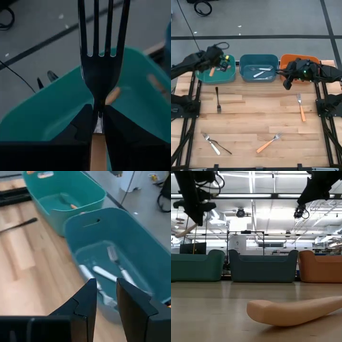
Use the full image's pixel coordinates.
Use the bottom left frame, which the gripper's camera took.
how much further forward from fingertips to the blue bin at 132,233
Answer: 0.319m
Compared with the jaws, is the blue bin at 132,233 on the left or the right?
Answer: right
